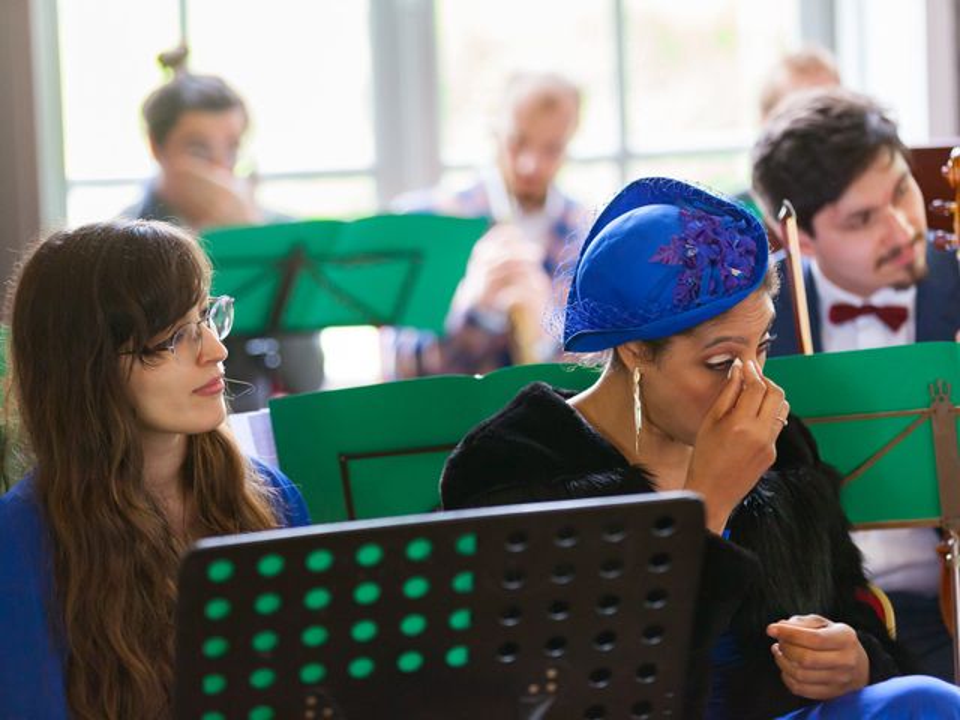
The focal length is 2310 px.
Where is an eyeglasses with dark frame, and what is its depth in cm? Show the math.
Position in the image: (194, 332)
Opposite edges: (122, 354), (233, 309)
Span in pixels = √((233 - 122)² + (354 - 309)²) = 120 px
Physical span ≈ 12.3 cm
Distance = focal length · physical span / span in pixels = 2310 · 12.3 / 120 = 236.8 cm
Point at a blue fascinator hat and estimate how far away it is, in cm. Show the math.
Position in the image: (662, 264)
Opposite edges: (564, 318), (752, 215)
Span in pixels = √((752 - 564)² + (318 - 215)²) = 214 px
Physical span ≈ 21.9 cm
Distance = focal length · physical span / span in pixels = 2310 · 21.9 / 214 = 236.4 cm
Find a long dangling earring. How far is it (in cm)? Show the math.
Position in the image: (636, 408)
Opposite edges: (636, 368), (638, 453)
Span in pixels = √((638 - 636)² + (453 - 368)²) = 85 px
Physical span ≈ 8.9 cm
Distance = focal length · physical span / span in pixels = 2310 · 8.9 / 85 = 241.9 cm
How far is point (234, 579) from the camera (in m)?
1.85
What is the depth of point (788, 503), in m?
2.45
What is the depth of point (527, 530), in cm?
188.3
